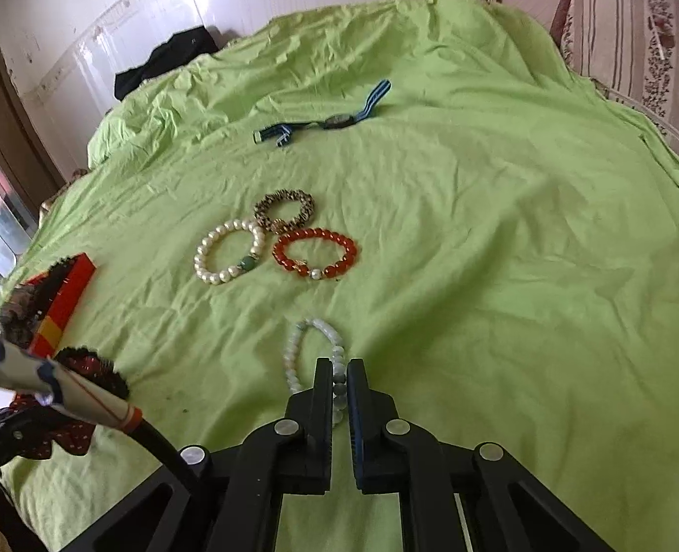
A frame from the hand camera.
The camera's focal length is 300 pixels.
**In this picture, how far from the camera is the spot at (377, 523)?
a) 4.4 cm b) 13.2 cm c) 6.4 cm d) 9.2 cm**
d)

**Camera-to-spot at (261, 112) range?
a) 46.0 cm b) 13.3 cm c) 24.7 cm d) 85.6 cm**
a)

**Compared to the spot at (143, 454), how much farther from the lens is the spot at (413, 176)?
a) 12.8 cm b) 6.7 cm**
a)

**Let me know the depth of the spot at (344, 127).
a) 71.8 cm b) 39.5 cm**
b)

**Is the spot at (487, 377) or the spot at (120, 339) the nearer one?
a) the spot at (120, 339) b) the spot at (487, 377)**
b)

